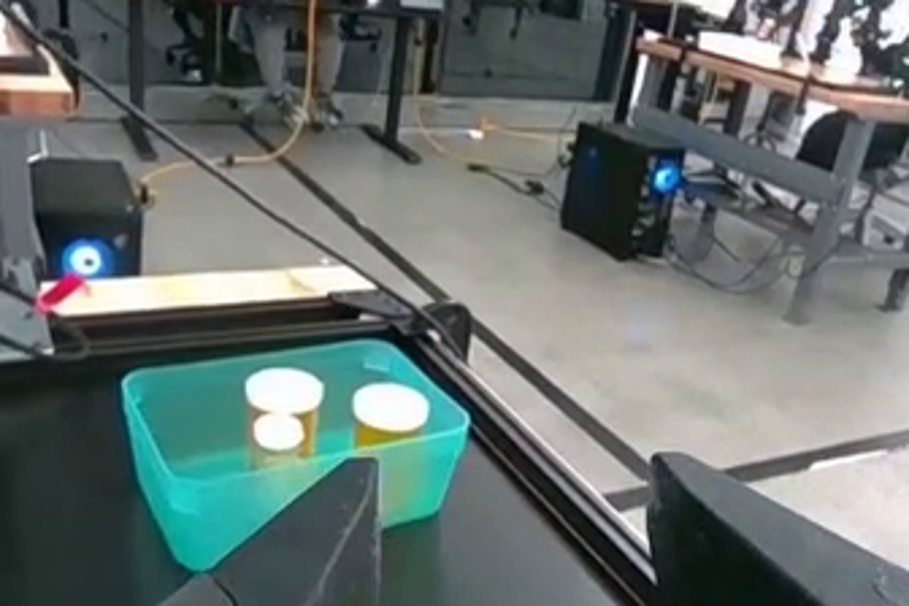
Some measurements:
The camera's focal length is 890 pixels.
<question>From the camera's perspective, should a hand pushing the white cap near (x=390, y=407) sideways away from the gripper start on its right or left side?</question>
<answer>right</answer>
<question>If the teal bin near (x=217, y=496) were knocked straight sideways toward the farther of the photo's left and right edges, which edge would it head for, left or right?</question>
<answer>right</answer>
